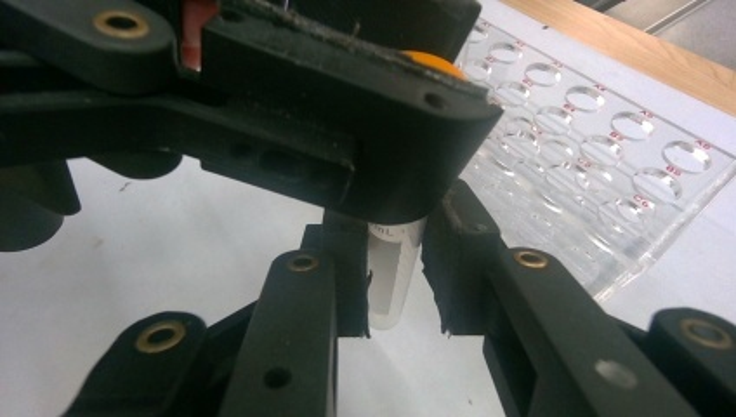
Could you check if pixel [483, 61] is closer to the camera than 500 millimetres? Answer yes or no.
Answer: Yes.
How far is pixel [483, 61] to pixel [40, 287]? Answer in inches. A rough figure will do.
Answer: Roughly 10 inches.
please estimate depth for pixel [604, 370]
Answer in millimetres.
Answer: Roughly 50 millimetres.
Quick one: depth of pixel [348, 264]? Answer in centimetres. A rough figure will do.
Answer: Roughly 8 centimetres.
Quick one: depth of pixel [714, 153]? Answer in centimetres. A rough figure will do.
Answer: Roughly 15 centimetres.
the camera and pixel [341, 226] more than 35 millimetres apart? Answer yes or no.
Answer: Yes.
